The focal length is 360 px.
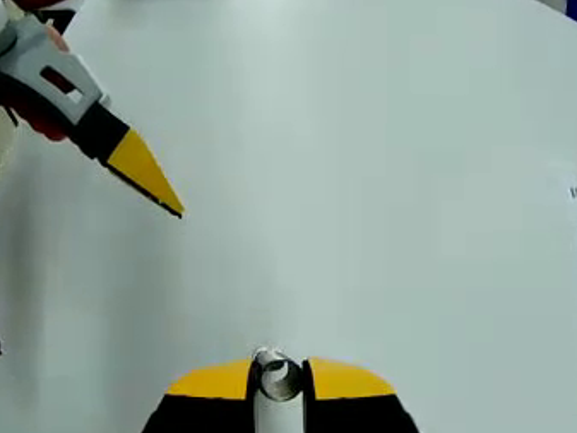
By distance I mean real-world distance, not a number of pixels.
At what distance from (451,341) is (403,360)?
4.3 cm

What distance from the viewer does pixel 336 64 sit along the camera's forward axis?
13.28 inches

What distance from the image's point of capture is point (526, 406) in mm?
228

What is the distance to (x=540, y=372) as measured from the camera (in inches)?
9.50

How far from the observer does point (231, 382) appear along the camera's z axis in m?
0.088

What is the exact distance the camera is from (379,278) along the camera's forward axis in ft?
0.843

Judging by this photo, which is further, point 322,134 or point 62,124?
point 322,134

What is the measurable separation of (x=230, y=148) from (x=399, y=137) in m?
0.151

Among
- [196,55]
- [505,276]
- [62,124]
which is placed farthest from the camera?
[196,55]

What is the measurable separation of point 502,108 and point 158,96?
372 millimetres

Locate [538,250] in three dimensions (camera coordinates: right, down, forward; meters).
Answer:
(0.240, 0.037, 0.288)

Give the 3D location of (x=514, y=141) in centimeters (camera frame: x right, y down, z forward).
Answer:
(25.1, -7.9, 33.8)

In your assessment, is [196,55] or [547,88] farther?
[547,88]

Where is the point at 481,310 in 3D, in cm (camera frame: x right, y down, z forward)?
(15.6, 7.9, 25.8)

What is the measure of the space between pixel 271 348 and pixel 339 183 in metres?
0.135

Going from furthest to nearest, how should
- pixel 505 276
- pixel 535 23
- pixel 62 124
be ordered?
pixel 535 23, pixel 505 276, pixel 62 124

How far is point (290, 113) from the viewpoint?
30.3cm

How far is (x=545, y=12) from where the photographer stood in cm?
52.5

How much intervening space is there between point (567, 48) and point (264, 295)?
2.285 feet

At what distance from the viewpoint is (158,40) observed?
0.321m

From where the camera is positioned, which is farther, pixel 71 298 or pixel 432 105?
pixel 432 105

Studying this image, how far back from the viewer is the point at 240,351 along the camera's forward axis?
22.3 centimetres

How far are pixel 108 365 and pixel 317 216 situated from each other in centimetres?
18.3
